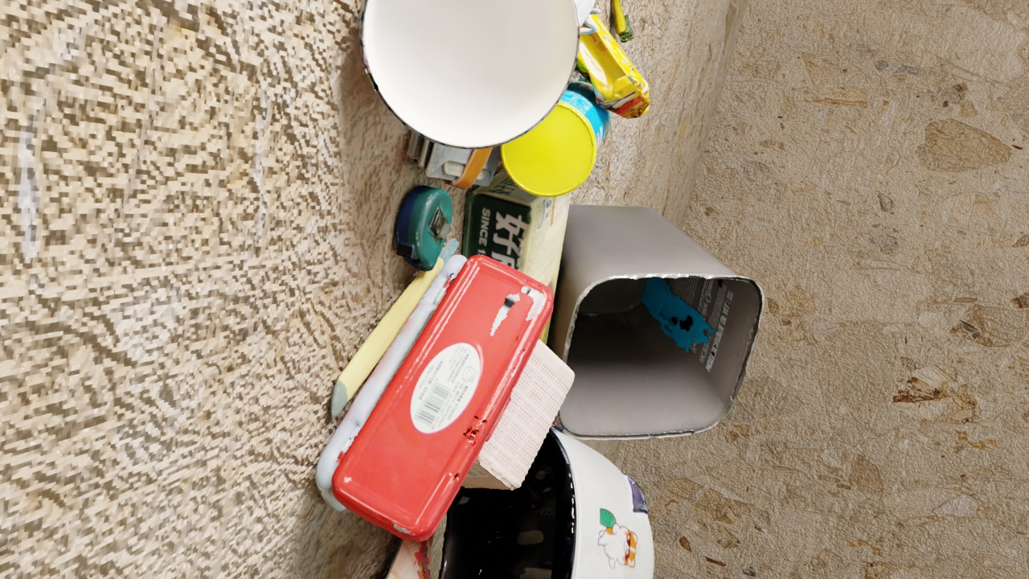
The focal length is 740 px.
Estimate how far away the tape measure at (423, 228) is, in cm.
52.4
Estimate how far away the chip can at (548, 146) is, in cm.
63.6
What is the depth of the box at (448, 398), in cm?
53.1
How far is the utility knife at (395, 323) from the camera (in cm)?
53.7
